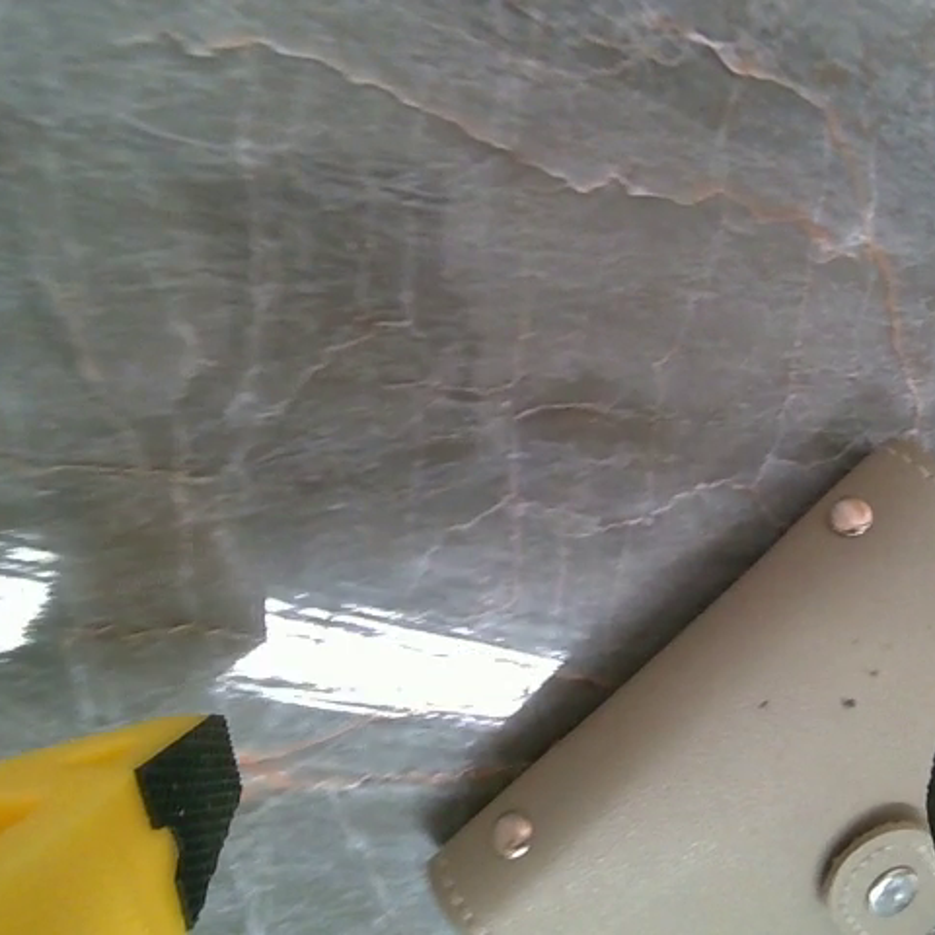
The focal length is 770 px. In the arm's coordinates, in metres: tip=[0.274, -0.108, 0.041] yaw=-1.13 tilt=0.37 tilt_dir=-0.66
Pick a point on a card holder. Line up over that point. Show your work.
Card holder: pixel (778, 741)
Going straight down, the gripper lands at: (519, 635)
Error right in the image ~ 0.037 m
Error up in the image ~ -0.016 m
Image right, in the arm's axes = (cos(yaw), sin(yaw)) = (cos(-1.13), sin(-1.13)) = (0.427, -0.904)
Image up, in the arm's axes = (-sin(yaw), cos(yaw)) = (0.904, 0.427)
Move = error right * image right + error up * image up = 0.037 * (0.427, -0.904) + (-0.016) * (0.904, 0.427) = (0.001, -0.040) m
Goal = tip + move = (0.274, -0.108) + (0.001, -0.040) = (0.275, -0.148) m
Length of the move = sqrt(0.001**2 + (-0.040)**2) = 0.040 m
Lined up before the move (within 0.02 m)? 0.040 >= 0.02, so no
